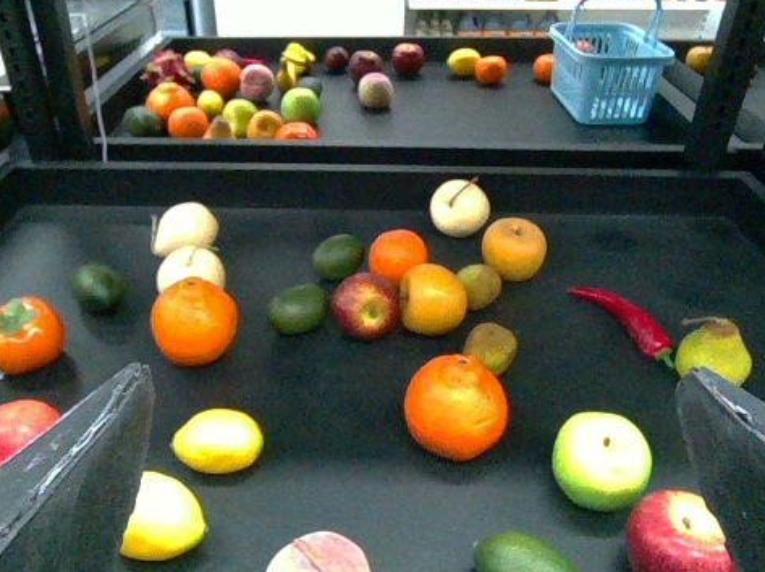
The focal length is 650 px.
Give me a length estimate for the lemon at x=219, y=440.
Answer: Approximately 83 mm.
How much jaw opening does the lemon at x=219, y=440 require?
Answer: Approximately 56 mm.
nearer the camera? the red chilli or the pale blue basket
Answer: The red chilli.
